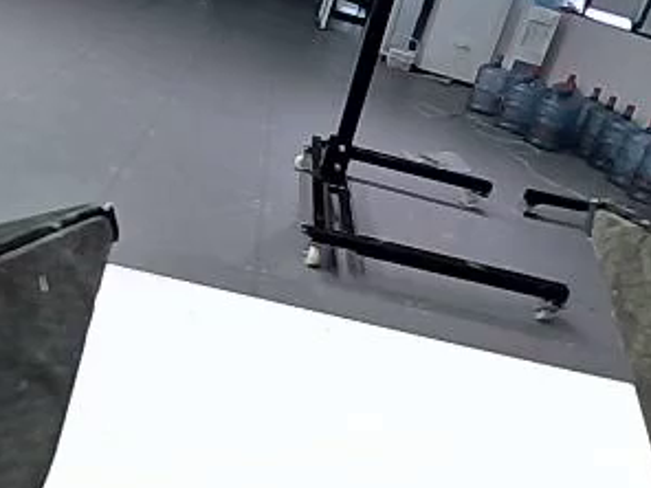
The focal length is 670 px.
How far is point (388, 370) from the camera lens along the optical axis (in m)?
0.393

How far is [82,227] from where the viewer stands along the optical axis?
8.9 cm

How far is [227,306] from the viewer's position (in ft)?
1.322

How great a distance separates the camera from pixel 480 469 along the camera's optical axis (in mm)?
344

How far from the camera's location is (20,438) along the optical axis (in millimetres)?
76

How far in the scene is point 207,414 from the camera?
323 mm

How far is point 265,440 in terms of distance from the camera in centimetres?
31.9

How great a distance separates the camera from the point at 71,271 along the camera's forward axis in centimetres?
8.7

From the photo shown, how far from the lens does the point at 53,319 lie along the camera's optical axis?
83mm

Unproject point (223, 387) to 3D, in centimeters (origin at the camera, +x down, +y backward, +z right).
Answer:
(7.1, -34.2, -5.1)
